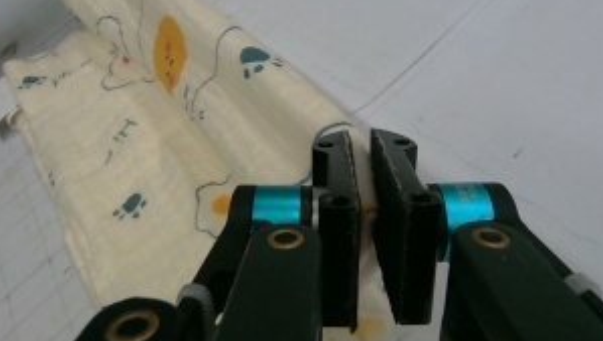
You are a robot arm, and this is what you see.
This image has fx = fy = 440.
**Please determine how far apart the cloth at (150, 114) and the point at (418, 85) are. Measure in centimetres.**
14 centimetres.

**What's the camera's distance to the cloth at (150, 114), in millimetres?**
233 millimetres.

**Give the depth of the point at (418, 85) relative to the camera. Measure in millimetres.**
177 millimetres.

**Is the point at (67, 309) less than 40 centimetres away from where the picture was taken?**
Yep.

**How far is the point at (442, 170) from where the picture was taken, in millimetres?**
154 millimetres.

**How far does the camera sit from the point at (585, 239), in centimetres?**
13 centimetres.

